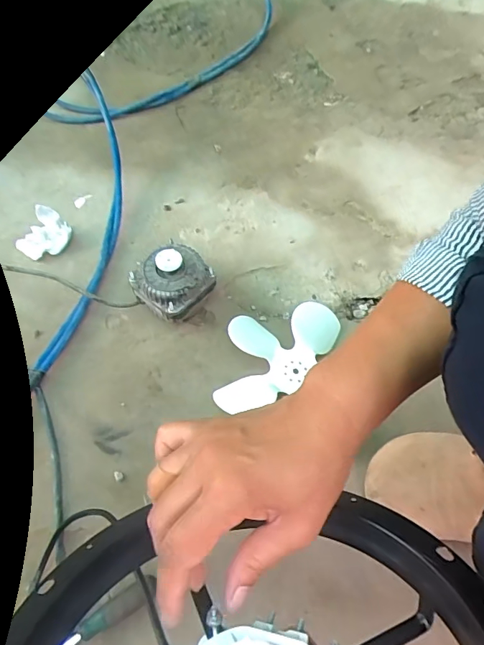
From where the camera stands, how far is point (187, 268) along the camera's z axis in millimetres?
519

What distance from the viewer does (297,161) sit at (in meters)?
0.682

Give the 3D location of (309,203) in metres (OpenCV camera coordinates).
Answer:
(0.098, -0.172, 0.647)

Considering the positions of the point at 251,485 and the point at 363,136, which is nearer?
the point at 251,485

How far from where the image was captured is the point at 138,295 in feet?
1.782

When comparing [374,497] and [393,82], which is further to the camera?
[393,82]

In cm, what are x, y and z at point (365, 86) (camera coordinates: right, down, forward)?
(21.6, -41.1, 78.1)

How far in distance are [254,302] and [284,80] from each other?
1.557ft

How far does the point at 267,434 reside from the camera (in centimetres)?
26.0

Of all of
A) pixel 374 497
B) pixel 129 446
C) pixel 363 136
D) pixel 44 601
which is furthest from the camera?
pixel 363 136

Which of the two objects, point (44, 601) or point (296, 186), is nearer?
point (44, 601)

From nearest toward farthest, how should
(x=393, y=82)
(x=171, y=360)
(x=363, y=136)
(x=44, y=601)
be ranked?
(x=44, y=601) → (x=171, y=360) → (x=363, y=136) → (x=393, y=82)

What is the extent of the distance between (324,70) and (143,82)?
0.333 meters

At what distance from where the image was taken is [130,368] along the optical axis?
1.733 ft

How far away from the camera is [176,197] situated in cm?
64.5

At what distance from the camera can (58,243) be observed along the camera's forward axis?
0.601m

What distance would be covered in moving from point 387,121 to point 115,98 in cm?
53.6

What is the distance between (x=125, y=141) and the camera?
2.261 feet

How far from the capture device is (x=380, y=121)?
0.720 metres

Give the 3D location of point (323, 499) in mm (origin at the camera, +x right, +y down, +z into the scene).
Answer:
(46, 100, 253)

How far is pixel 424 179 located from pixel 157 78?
1.637 feet

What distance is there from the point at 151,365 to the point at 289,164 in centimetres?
37.1

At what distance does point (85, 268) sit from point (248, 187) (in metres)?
0.255
